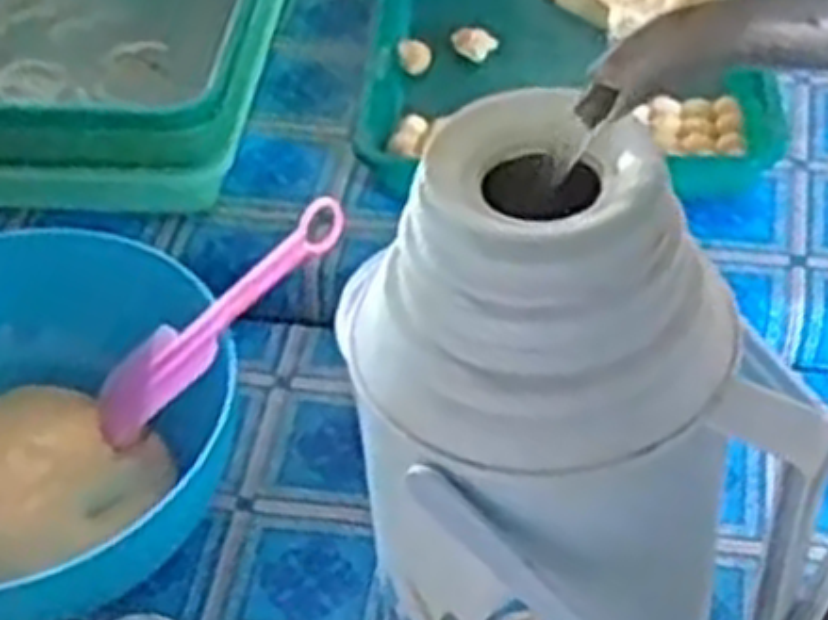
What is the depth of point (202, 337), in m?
0.720
